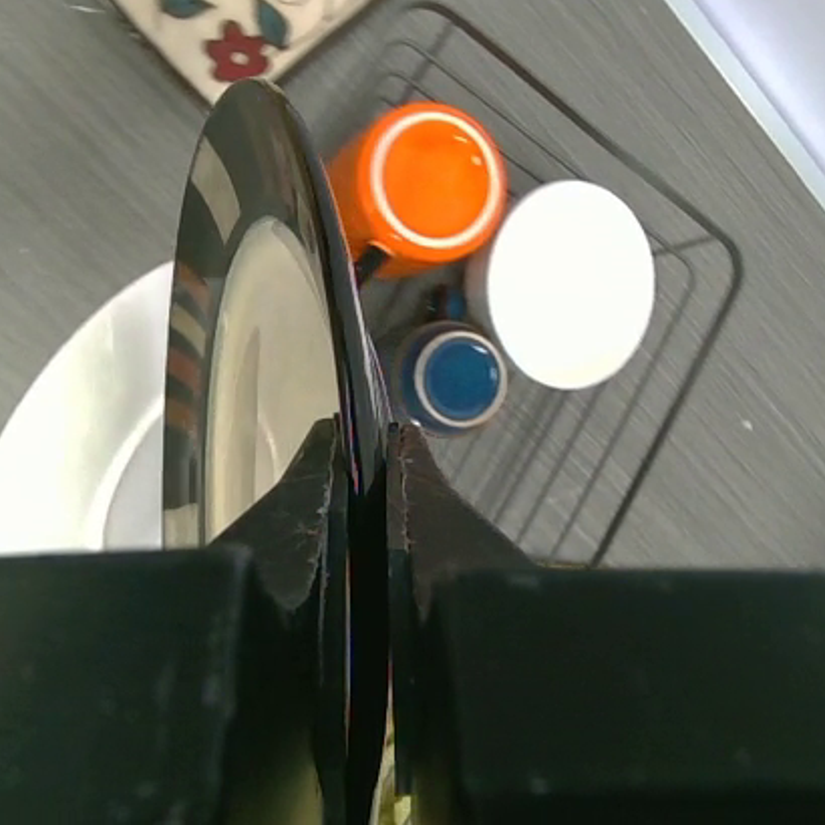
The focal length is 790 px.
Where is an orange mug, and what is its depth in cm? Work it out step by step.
Location: (419, 182)
Opposite edges: (398, 109), (443, 264)
Size in the image = √((443 - 398)² + (264 - 109)²) = 161 px
Real size ≈ 8.1 cm
Distance = focal length · real size / size in the image = 790 · 8.1 / 161 = 39.7 cm
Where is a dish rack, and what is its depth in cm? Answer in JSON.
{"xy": [554, 471], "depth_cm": 53.6}
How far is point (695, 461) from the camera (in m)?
0.574
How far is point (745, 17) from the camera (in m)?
0.583
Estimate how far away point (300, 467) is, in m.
0.112
